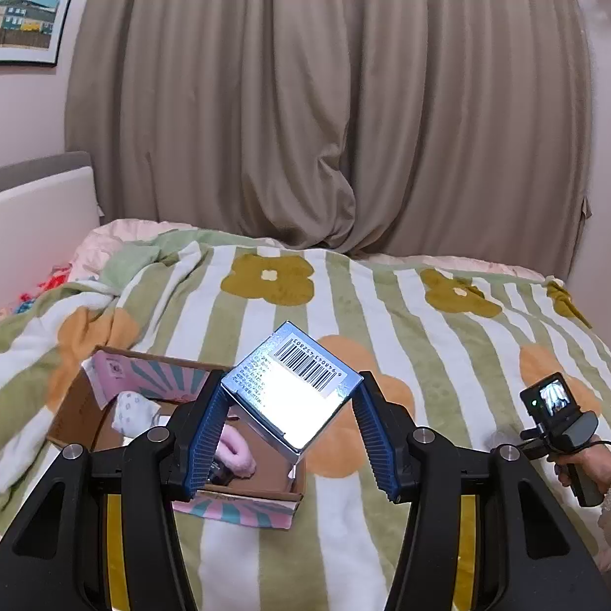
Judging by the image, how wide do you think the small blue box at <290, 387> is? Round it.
4 cm

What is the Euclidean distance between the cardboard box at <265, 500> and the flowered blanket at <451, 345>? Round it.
51 cm

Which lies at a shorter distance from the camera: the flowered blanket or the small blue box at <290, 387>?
The small blue box

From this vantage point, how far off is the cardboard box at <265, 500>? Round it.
25 cm

